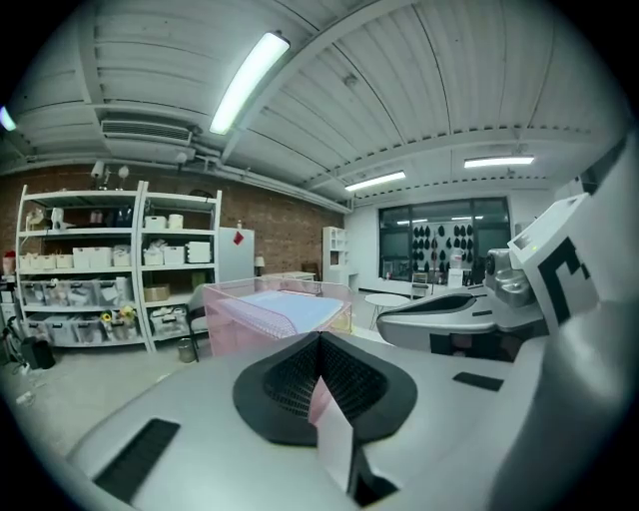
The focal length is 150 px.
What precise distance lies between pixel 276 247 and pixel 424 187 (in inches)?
154.04

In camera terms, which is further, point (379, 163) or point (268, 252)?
point (268, 252)

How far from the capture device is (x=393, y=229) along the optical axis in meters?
4.069

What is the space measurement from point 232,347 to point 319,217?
13.283 ft

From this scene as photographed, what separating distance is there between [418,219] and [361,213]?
1.676m

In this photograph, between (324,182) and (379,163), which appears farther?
(324,182)

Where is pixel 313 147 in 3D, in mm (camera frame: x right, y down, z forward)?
(-60, -1824, 2166)

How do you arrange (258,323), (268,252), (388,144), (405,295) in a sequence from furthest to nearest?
(405,295) → (268,252) → (388,144) → (258,323)

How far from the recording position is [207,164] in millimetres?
1787

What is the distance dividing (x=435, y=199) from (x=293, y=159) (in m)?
3.526

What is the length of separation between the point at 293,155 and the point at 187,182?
1860mm

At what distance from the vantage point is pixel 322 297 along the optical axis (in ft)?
1.330

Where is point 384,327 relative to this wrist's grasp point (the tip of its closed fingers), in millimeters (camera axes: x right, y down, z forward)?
(56, 12, 17)

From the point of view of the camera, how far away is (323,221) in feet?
13.776

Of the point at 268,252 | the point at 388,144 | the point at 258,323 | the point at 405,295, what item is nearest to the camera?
the point at 258,323

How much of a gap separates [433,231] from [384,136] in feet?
9.236

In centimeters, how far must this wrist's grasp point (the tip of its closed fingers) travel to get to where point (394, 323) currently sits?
6.2

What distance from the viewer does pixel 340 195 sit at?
13.604 feet

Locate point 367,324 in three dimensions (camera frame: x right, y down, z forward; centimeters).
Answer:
(85.1, 112.2, 231.5)

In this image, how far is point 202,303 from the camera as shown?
57.33 inches

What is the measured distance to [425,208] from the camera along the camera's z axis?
136.02 inches

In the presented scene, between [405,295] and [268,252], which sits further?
[405,295]

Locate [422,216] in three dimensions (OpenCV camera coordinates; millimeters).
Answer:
(2875, -1126, 3525)

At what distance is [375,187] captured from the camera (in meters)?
3.562

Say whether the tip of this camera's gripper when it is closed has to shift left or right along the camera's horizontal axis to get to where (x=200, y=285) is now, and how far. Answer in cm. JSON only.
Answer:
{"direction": "left", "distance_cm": 143.5}

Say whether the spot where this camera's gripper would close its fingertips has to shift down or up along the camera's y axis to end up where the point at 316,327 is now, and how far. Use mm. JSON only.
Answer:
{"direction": "down", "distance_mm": 69}

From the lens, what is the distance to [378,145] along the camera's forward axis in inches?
78.36
